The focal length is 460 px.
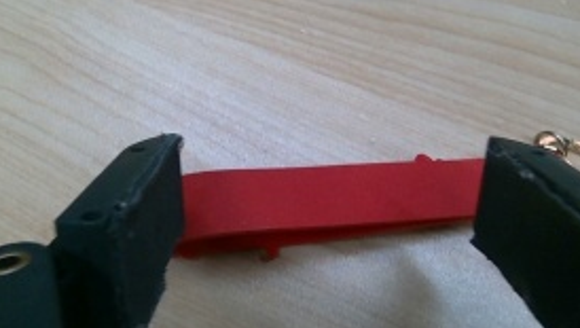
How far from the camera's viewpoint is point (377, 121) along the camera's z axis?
0.139m

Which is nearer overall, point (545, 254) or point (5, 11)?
point (545, 254)

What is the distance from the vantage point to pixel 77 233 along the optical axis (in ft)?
0.212

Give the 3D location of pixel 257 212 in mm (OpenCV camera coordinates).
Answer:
(-8, 11, 107)

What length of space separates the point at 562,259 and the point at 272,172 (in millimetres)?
63

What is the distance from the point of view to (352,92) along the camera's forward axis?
14.4 cm

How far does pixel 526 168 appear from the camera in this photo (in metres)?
0.081

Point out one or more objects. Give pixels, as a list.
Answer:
- gold clasp [551,142]

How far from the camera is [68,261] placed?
2.61 inches

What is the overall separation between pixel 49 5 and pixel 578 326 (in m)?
0.168

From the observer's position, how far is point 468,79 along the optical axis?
15.0 cm

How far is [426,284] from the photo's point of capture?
4.60 inches

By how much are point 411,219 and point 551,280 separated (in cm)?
4.1

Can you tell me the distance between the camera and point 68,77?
0.456ft

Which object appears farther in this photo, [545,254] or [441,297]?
[441,297]

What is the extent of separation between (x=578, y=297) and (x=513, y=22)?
12.5 cm

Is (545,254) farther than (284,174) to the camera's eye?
No

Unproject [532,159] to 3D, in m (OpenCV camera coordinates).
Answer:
(0.043, -0.001, 0.082)
